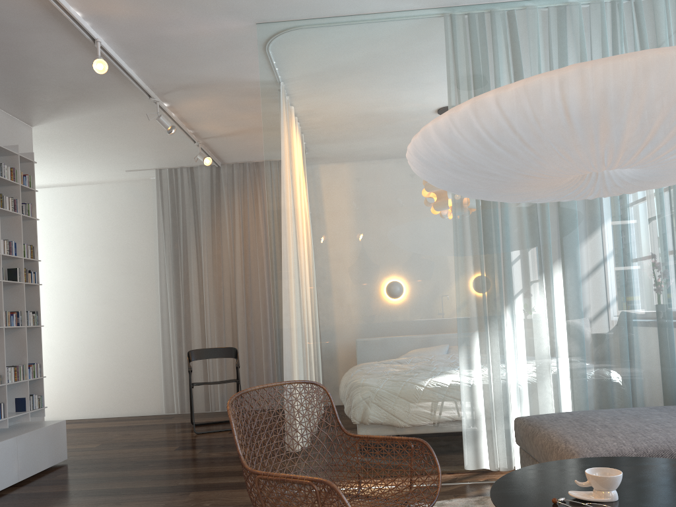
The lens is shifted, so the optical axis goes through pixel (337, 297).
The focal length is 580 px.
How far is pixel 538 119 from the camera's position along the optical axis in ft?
5.64

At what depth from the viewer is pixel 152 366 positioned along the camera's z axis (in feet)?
22.3

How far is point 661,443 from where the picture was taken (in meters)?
2.27

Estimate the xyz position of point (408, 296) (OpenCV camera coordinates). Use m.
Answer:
(0.41, 0.00, 3.40)

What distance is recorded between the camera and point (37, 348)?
14.9 feet

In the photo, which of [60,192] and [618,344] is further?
[60,192]

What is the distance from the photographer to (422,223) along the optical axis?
3.41m

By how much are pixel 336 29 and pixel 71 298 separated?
4.90 metres

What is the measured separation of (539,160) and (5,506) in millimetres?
3495

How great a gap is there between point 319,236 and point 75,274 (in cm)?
457

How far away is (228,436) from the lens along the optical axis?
17.1ft

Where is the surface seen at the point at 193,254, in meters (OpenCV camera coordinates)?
(-1.60, -0.48, 6.48)

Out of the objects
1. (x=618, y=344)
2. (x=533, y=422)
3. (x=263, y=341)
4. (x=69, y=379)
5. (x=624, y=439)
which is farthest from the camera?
(x=69, y=379)

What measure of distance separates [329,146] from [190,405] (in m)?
3.37

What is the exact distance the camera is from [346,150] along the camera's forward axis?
345cm

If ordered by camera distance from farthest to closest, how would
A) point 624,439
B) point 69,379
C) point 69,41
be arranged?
1. point 69,379
2. point 69,41
3. point 624,439

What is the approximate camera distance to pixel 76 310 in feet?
22.6

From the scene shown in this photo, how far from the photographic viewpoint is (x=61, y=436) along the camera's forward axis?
4500 mm

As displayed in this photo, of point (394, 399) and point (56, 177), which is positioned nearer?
point (394, 399)

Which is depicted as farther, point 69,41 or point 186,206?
point 186,206

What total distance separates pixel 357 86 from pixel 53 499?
309cm

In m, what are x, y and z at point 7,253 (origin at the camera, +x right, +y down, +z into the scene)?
(-2.38, -0.32, 4.21)

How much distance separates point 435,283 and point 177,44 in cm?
222
